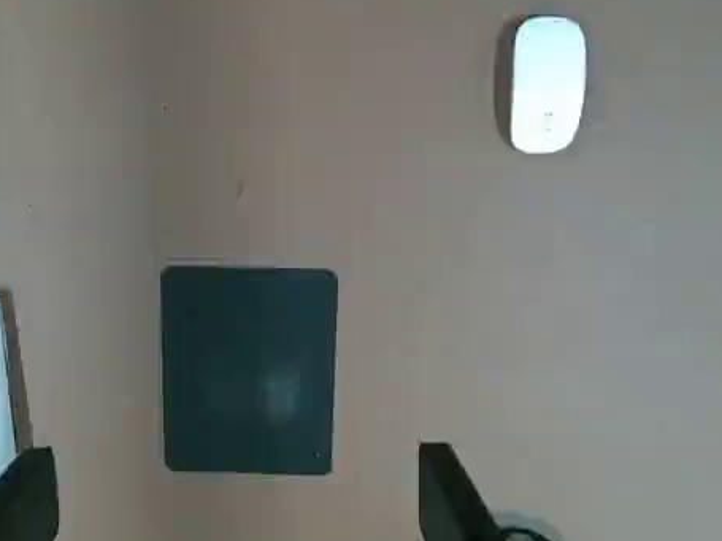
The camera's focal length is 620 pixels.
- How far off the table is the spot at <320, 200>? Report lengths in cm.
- It's 0.0 centimetres up.
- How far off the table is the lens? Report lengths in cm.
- It's 55.0 centimetres up.
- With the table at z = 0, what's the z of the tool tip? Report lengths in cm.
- The drop is 40.7 centimetres.
